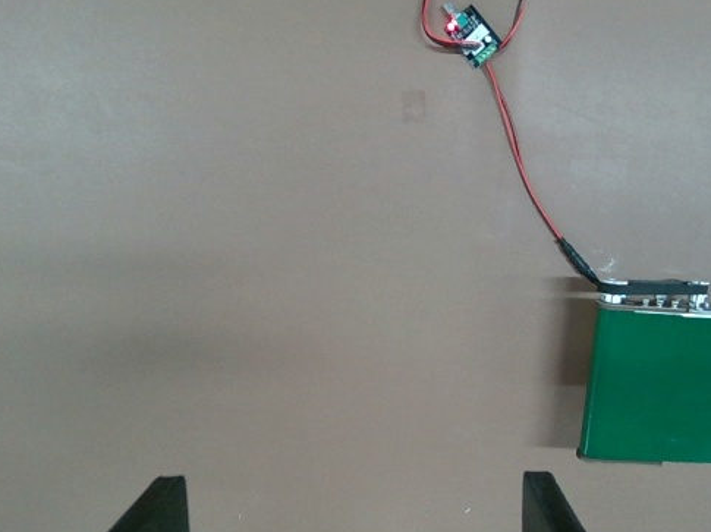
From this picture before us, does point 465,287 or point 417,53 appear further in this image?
point 465,287

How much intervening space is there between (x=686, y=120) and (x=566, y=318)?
233 millimetres

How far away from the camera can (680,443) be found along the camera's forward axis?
527mm

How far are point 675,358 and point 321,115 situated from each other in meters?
0.41

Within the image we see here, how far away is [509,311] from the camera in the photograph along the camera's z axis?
0.58 meters

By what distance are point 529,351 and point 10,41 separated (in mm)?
592

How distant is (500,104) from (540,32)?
0.256 ft

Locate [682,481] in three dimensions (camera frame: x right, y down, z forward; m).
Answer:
(0.368, 0.243, 0.609)

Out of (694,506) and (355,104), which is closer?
(355,104)

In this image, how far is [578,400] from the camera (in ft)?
1.96

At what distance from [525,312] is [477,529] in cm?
25.4

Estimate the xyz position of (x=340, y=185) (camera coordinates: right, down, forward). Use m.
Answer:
(-0.014, -0.080, 0.569)

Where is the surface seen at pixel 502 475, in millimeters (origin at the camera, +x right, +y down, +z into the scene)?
(162, 231, 613)

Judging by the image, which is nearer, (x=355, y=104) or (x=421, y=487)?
(x=355, y=104)

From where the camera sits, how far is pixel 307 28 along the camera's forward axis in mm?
546

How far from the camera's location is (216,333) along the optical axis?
595 mm

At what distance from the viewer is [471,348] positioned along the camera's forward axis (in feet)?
1.94

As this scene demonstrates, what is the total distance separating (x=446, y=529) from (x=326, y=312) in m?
0.28

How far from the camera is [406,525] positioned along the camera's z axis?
0.62 meters

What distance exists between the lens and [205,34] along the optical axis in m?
0.55

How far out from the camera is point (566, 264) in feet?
1.89
